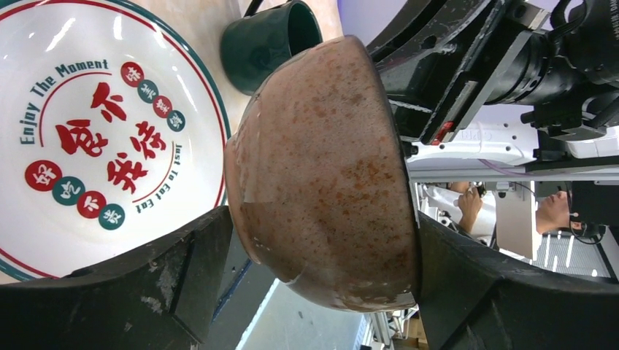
### Tell me: the dark green mug @ column 266, row 44 or the bowl @ column 321, row 146, which is nearer the camera? Tell me briefly.
The closer one is the bowl.

### how much behind the surface at column 560, row 99 is the surface at column 284, row 305
A rough figure will do. Tell me briefly.
Roughly 7 inches.

### Which one is farther, camera-wise: the surface at column 115, row 286 or the surface at column 479, row 90? Tell me briefly.
The surface at column 479, row 90 is farther.

### The surface at column 436, row 281 and the dark green mug @ column 266, row 44: distance? A rough figure will do. Tell me briefly.
That's roughly 11 inches.

### How far is it from the bowl @ column 321, row 146 over to the surface at column 560, row 99? A rough figure will do. Tell me briefly.
I'd say 10 inches.

### Please estimate how far the surface at column 479, row 90 lies from the surface at column 115, row 286. A rough figure will do. Tell me briefly.
Best guess: 8 inches.

### Give me the range from the camera to the surface at column 193, row 302. A rough figure will do. Tell me briefly.
It's about 4 inches away.

### Compute the depth of the surface at column 369, row 266 in camera coordinates. A rough figure will do. Tell me briefly.
It's about 4 inches away.

